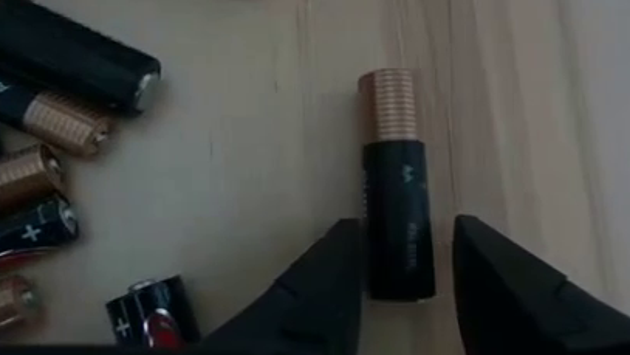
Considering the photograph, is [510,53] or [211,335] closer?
[211,335]

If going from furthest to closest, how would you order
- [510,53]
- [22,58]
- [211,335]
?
[510,53] > [22,58] > [211,335]

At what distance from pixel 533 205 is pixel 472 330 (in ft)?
0.147

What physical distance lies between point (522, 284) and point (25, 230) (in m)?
0.088

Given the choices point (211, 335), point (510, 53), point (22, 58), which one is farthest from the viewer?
point (510, 53)

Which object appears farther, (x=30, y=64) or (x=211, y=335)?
(x=30, y=64)

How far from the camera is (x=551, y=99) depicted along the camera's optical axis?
0.406 feet

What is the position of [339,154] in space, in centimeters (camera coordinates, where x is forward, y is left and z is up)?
(11.5, -0.6, 0.5)

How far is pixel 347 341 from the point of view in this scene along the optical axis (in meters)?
0.084

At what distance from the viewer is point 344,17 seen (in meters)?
0.121

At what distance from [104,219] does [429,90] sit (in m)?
0.078

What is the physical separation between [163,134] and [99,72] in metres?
0.018

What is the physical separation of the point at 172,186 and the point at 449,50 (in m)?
0.073

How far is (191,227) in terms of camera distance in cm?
10.9

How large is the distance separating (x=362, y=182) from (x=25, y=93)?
0.071m

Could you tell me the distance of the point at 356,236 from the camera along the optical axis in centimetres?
9.7

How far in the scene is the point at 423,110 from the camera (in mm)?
119

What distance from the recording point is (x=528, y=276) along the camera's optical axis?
74 millimetres

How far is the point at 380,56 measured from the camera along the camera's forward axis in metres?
0.120

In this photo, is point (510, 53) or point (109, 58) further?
point (510, 53)

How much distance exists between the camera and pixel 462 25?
0.124 metres

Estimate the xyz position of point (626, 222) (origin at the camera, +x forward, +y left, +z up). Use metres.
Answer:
(0.121, -0.077, -0.011)

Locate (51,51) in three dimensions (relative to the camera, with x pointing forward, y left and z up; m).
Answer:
(0.100, 0.051, 0.025)
